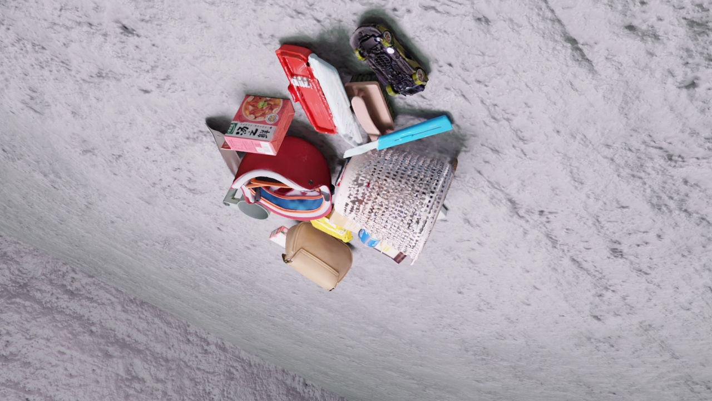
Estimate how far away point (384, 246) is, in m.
1.238
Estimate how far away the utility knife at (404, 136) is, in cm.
93.6
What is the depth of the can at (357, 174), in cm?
113.2
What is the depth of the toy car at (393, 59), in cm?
83.3
